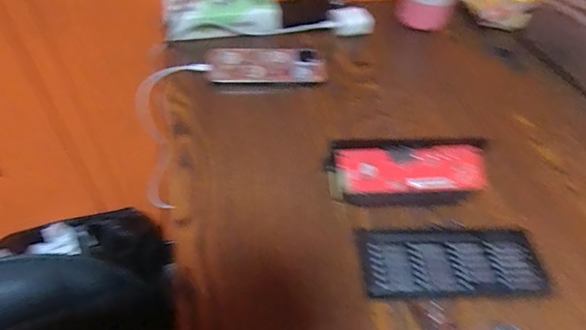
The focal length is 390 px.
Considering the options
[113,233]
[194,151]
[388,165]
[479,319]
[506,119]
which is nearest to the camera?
[479,319]

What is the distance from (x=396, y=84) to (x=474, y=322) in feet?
0.989

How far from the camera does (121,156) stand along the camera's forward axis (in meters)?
0.870

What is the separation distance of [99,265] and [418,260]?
1.395ft

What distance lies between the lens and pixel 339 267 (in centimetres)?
33.2

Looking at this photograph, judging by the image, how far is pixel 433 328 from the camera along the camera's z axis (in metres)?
0.303

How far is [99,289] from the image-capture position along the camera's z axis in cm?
52.5

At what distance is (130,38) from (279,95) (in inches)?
11.12

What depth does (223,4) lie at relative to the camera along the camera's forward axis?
0.522 meters

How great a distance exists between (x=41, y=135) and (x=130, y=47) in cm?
29.4

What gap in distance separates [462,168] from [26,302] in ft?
1.744

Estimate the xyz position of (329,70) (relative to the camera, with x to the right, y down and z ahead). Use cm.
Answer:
(4.7, -12.1, 50.1)

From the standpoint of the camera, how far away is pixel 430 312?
310 mm

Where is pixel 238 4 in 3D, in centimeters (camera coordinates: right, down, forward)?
(-7.3, -21.3, 51.9)

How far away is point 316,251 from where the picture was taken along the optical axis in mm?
344

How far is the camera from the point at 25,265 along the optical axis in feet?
1.615

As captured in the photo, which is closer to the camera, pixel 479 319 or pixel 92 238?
pixel 479 319

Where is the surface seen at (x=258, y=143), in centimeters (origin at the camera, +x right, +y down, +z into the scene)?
(-3.7, -2.3, 42.1)

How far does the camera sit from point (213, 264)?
331mm

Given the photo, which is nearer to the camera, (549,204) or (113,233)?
(549,204)

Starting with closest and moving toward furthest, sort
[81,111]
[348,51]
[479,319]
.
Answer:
1. [479,319]
2. [348,51]
3. [81,111]

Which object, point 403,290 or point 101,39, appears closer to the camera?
point 403,290

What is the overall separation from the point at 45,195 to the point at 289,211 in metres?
0.733
